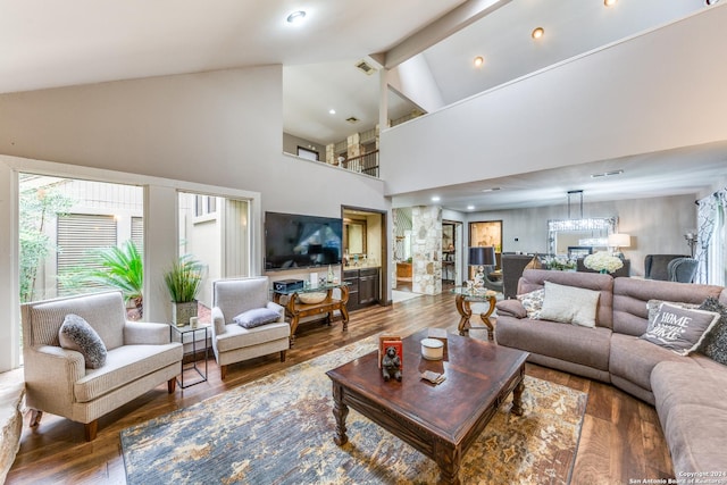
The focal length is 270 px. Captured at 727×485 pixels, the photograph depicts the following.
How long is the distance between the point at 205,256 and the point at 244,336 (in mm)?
1510

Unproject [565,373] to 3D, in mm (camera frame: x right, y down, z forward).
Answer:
(2078, 1346, 2795)

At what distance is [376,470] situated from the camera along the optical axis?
63.7 inches

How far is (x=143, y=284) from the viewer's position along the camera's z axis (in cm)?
289

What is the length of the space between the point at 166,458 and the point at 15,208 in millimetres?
2354

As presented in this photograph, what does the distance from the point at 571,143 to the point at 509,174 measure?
0.77 metres

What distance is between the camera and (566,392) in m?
2.44

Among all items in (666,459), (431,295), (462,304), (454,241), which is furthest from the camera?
(454,241)

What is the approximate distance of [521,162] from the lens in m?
3.79

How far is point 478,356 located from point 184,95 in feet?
13.5

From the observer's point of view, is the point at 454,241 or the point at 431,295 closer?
the point at 431,295

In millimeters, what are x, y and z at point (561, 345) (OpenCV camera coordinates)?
(2004, 1045, 2742)

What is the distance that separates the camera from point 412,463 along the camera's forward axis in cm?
166

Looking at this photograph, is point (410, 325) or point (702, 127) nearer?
point (702, 127)

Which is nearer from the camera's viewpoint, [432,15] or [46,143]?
[46,143]

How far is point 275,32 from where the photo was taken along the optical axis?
296 cm

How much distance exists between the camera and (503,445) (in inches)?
71.1

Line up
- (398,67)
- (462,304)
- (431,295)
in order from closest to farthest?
(462,304)
(398,67)
(431,295)

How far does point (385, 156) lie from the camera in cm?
554

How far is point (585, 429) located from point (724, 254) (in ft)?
14.3

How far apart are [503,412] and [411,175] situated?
12.9 ft

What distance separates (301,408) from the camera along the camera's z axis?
7.29 ft

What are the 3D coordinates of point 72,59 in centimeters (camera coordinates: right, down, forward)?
(-219, -137, 204)
